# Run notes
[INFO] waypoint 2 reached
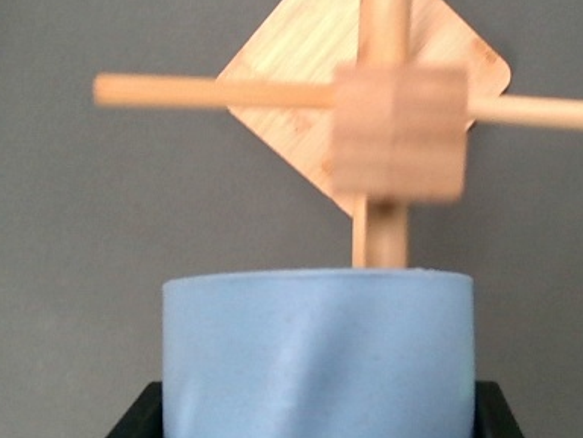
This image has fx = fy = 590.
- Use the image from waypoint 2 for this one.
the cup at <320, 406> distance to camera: 107 millimetres
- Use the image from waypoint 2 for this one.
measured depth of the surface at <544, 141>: 436 millimetres
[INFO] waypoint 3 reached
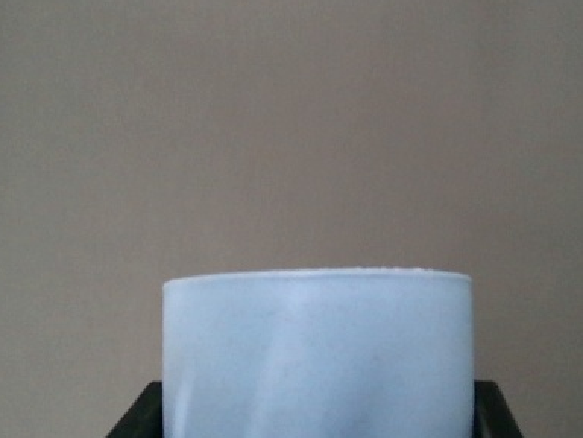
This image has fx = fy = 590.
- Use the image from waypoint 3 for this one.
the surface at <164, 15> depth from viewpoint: 493 millimetres
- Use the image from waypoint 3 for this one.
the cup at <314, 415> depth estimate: 107 millimetres
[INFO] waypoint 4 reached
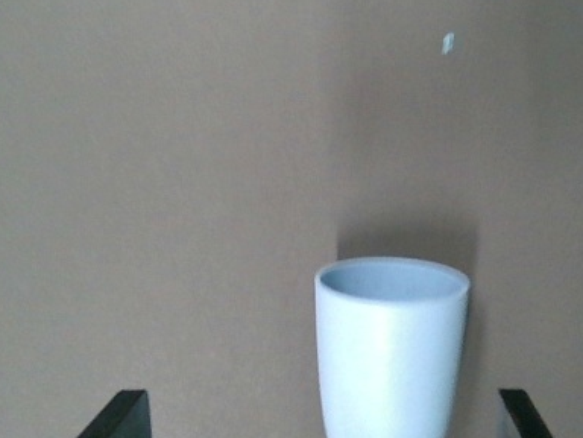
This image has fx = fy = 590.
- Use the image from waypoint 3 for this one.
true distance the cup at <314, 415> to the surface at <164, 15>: 450 millimetres
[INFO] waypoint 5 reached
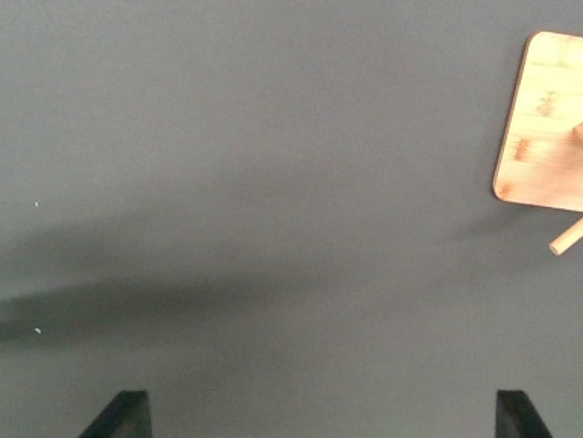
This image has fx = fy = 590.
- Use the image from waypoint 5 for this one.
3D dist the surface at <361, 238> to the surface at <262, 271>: 110 millimetres
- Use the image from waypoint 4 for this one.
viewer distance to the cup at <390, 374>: 257 millimetres
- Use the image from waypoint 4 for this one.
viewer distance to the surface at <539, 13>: 314 millimetres
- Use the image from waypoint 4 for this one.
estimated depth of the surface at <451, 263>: 329 millimetres
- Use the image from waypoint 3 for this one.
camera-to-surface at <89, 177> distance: 532 millimetres
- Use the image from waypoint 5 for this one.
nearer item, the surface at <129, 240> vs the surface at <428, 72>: the surface at <428, 72>
